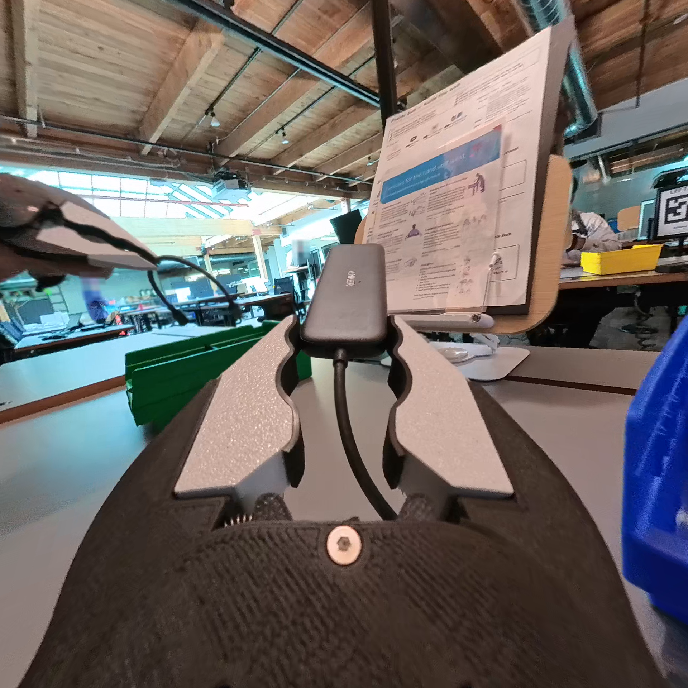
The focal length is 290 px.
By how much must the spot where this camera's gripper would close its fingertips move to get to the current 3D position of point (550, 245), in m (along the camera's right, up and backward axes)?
(0.244, 0.102, -0.188)

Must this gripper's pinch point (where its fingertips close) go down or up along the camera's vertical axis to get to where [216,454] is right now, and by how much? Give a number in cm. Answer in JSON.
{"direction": "down", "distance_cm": 4.1}

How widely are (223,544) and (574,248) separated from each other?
86.96 inches

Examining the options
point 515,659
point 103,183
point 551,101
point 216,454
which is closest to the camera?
point 515,659

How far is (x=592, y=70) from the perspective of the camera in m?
4.357

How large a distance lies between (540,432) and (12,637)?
42.5cm

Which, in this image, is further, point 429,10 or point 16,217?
point 429,10

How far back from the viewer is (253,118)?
4.372 m

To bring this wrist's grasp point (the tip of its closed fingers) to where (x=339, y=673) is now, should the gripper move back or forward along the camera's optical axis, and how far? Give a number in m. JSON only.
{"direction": "back", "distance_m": 0.115}

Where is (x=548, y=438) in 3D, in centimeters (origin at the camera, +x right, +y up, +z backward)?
(19.7, -9.1, -27.8)

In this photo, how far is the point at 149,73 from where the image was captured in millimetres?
3301

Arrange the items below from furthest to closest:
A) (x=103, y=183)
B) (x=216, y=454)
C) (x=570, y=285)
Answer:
(x=103, y=183) → (x=570, y=285) → (x=216, y=454)

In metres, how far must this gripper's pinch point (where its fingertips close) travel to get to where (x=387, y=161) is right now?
0.548

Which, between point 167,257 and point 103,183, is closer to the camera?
point 167,257

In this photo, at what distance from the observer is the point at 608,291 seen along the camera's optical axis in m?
1.331

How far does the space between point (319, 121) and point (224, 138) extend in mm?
1633

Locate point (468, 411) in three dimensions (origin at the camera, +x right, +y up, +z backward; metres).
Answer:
(0.035, -0.019, -0.080)

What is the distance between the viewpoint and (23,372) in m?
0.995

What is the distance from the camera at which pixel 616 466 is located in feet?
0.764

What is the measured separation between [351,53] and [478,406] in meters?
4.388

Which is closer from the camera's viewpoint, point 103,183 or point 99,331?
point 99,331

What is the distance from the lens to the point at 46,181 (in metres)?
4.250

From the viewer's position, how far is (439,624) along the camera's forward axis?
0.135ft

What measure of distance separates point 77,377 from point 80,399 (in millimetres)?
179

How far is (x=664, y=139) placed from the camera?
492.5 centimetres

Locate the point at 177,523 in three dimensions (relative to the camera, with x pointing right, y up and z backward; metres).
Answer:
(-0.032, -0.035, -0.056)

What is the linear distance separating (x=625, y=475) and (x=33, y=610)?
356 mm
